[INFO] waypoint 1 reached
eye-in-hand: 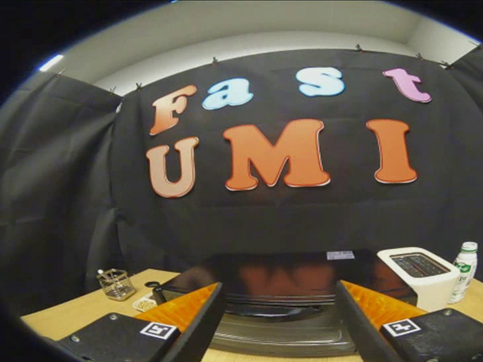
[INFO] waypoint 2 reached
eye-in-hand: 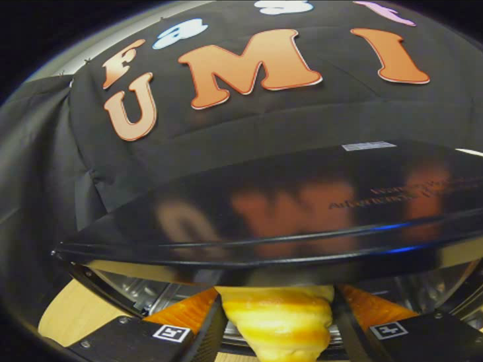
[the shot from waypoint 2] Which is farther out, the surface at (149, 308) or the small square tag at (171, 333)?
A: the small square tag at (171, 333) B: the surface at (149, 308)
B
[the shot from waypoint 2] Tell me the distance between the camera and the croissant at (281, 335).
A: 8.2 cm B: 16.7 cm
A
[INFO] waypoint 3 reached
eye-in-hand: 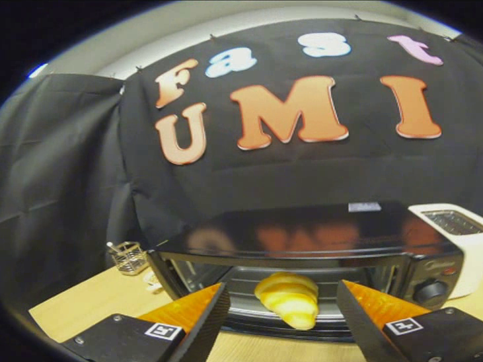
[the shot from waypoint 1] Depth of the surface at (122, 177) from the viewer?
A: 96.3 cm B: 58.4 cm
A
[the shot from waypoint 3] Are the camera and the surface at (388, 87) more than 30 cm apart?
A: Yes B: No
A
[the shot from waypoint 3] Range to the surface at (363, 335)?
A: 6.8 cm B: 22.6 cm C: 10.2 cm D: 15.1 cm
A
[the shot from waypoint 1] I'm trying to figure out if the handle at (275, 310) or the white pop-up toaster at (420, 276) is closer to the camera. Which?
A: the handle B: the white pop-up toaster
A
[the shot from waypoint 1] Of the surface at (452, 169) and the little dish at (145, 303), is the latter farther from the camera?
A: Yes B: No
B
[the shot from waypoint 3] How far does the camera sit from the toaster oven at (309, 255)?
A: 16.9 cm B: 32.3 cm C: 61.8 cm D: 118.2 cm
A
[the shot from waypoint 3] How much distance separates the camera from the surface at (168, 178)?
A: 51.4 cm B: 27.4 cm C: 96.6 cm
C
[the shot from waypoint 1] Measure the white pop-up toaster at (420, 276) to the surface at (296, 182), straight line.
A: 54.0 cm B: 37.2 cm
A
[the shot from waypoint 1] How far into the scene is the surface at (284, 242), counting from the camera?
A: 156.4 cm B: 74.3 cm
B
